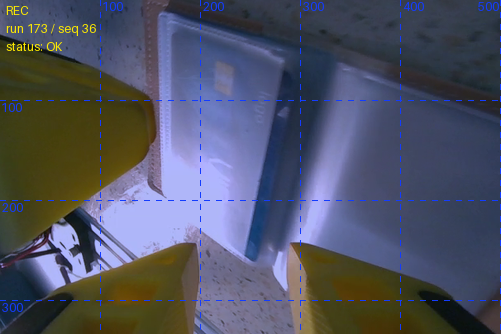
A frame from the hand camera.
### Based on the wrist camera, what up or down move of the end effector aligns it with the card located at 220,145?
Up: 1.5 centimeters

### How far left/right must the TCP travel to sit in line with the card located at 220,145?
Left: 0.8 centimeters

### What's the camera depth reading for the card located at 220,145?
Approx. 12.4 centimeters

